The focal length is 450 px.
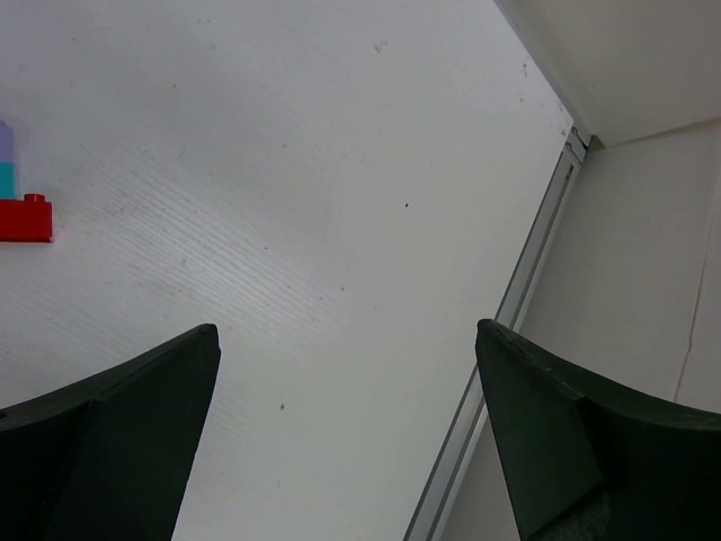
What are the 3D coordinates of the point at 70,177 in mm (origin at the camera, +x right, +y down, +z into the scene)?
(-179, -59, 269)

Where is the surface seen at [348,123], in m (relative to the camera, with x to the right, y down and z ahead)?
(-0.012, -0.130, 0.386)

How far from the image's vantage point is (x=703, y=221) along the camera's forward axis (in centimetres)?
47.2

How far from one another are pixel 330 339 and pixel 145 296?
144 mm

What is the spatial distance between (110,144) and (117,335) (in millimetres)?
122

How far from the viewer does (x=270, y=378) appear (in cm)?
33.7

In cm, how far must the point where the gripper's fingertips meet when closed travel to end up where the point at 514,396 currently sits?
5.9

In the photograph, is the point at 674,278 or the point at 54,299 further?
the point at 674,278

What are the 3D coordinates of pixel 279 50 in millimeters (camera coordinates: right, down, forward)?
(-66, -178, 352)

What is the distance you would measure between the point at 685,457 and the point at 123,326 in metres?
0.299

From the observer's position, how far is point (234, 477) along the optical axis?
31.8cm

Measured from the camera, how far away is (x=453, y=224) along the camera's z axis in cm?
45.4

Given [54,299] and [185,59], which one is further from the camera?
[185,59]

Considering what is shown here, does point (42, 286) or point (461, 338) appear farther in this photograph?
point (461, 338)

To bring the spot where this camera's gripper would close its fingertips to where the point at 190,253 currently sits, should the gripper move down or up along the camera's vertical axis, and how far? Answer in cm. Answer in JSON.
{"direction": "up", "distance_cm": 3.4}

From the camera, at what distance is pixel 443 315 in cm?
44.1

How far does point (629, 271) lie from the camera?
497mm

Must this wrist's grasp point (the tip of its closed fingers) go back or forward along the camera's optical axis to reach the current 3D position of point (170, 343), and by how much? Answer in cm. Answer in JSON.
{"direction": "back", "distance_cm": 2.7}

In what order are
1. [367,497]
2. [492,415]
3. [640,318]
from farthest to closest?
[640,318], [367,497], [492,415]

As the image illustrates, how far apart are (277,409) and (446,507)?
0.229m

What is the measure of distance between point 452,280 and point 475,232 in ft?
0.205

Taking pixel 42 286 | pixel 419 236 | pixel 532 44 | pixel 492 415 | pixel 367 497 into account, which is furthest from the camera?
pixel 532 44

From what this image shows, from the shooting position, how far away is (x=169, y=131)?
0.993 feet

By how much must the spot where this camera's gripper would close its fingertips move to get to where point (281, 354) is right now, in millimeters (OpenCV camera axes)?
(-58, 43, 193)

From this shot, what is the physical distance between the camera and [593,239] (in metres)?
0.555

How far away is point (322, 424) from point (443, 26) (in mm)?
406

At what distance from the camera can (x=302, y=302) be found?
35.4 centimetres
